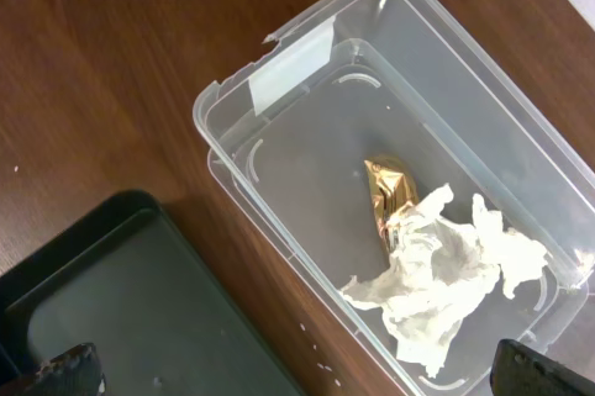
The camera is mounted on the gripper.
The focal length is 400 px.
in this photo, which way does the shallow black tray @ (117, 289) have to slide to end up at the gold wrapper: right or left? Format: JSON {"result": "right"}
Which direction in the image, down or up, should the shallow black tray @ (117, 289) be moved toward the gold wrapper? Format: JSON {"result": "up"}
